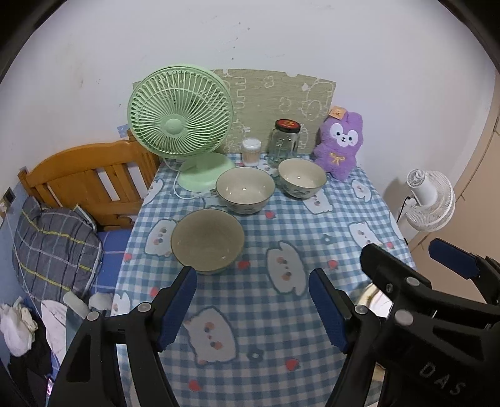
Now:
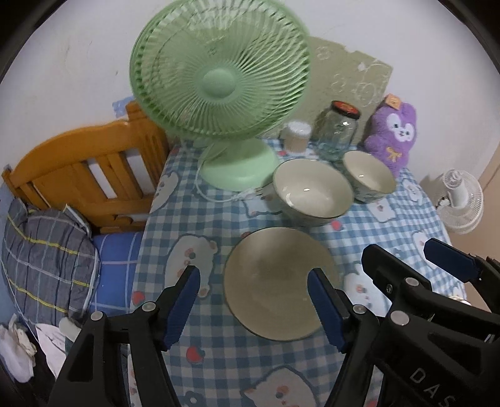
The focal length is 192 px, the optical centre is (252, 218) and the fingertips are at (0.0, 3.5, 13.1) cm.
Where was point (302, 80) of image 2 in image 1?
[225, 120]
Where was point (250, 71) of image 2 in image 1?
[192, 118]
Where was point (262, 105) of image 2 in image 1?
[200, 138]
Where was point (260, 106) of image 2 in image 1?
[199, 138]
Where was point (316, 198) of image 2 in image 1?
[252, 195]
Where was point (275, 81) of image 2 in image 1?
[207, 123]
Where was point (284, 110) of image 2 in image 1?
[216, 140]
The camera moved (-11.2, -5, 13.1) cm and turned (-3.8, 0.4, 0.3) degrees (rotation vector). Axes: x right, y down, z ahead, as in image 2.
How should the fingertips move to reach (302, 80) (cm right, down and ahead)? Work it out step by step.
Match in image 1: (225, 120)
Lens distortion: too large to triangulate
Depth by eye: about 18.0 cm
Right of the camera: about 5.9 cm
Down from the camera: about -16.4 cm
Offset = (right, down, depth) - fingertips = (5.9, -16.4, 18.0) - (0.0, 3.5, 13.1) = (5.9, -19.9, 4.9) cm
Between the fingers? no
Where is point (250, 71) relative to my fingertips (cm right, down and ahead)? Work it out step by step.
Match in image 1: (192, 118)
Lens distortion: too large to triangulate
Depth by eye: about 14.8 cm
Right of the camera: about -0.2 cm
Down from the camera: about -14.4 cm
Offset = (right, down, depth) - fingertips = (-0.2, -14.4, 14.8) - (0.0, 3.5, 13.1) = (-0.2, -17.9, 1.7) cm
Between the fingers? no
